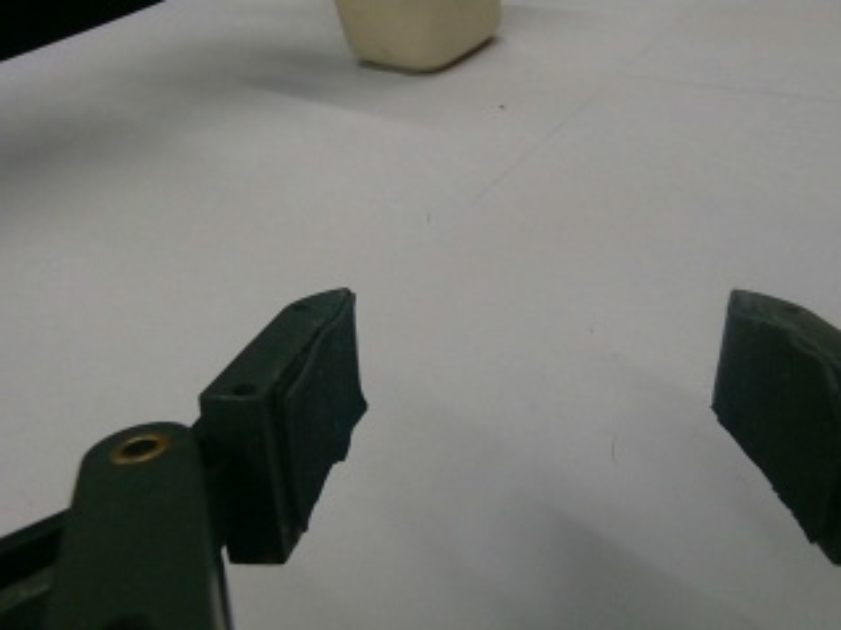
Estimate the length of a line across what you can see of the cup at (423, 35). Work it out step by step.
Physical size ≈ 9.0 cm
Edge pixels: (346, 35), (496, 35)
Apparent size = 496 − 346 = 150 px
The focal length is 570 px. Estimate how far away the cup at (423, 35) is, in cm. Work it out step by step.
Distance from the camera = focal length × physical size ÷ apparent size = 570 × 9.0 ÷ 150 = 34.2 cm
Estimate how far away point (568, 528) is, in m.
0.133
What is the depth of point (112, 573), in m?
0.051
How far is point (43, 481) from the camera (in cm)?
16.1
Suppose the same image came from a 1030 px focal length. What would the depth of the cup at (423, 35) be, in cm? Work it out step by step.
Distance from the camera = focal length × physical size ÷ apparent size = 1030 × 9.0 ÷ 150 = 61.8 cm
